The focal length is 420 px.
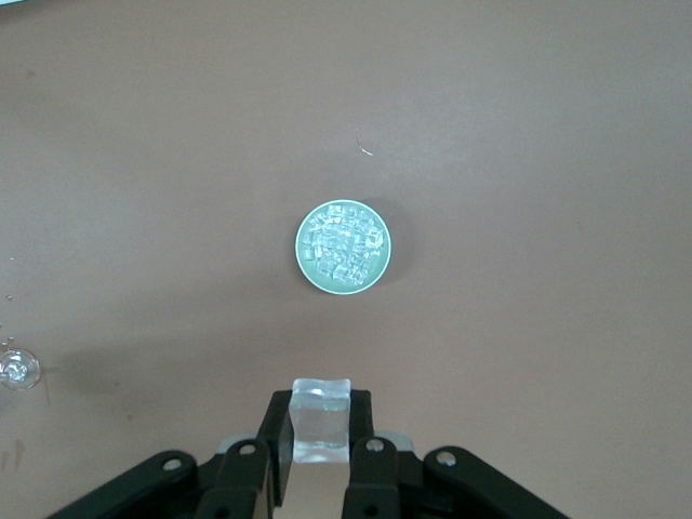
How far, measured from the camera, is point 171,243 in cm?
64.1

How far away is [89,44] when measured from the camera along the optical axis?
59.9 cm

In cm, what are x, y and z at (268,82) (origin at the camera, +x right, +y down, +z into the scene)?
(-11.6, -25.9, 60.4)

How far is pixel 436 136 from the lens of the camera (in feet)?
2.01

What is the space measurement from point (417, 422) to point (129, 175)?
0.59m

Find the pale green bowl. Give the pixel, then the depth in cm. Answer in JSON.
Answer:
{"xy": [303, 254], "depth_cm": 59.6}

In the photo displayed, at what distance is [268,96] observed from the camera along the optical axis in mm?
607

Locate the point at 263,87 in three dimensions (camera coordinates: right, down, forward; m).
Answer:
(-0.124, -0.253, 0.605)

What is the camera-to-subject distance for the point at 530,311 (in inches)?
25.50

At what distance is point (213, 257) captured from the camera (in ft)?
2.11

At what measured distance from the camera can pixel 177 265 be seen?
0.65 m

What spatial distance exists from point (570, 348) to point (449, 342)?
19.2 cm

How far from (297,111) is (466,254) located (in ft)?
1.08

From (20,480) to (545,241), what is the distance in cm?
94.8

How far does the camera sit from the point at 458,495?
98 mm

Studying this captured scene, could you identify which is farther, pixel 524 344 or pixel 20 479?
pixel 20 479

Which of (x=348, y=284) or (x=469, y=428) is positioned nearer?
(x=348, y=284)

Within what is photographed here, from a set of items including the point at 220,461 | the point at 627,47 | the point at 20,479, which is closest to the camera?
the point at 220,461
